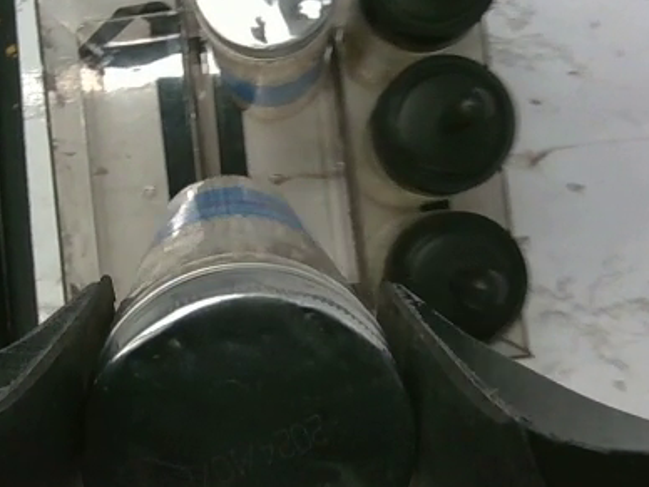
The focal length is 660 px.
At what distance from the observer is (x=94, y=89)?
393 mm

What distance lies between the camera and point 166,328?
10.2cm

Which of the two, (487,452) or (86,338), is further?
(86,338)

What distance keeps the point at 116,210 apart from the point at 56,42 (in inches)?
4.45

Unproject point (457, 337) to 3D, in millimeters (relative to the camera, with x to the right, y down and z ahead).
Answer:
(23, 16, 117)

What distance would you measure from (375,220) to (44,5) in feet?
0.81

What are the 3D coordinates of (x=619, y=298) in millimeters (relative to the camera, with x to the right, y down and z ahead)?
(176, 33, 411)

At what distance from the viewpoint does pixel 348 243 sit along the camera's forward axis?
40.1cm

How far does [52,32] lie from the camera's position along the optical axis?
0.39 meters

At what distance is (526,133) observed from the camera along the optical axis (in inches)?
16.02

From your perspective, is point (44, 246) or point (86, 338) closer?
point (86, 338)

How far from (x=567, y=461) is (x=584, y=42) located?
395 mm

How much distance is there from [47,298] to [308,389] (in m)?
0.33

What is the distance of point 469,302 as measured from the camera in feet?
0.95

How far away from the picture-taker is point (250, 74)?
28.6 centimetres

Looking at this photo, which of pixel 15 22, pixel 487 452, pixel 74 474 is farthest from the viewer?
pixel 15 22

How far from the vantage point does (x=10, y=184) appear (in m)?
0.39

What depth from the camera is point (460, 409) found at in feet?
0.32

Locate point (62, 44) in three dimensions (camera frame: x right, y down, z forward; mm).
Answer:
(-164, -125, 391)

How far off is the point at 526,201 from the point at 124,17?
27.2 cm

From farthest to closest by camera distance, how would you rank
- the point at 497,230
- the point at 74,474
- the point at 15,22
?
the point at 15,22 → the point at 497,230 → the point at 74,474

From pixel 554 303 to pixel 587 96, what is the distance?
12.7 cm

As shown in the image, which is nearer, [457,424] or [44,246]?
[457,424]
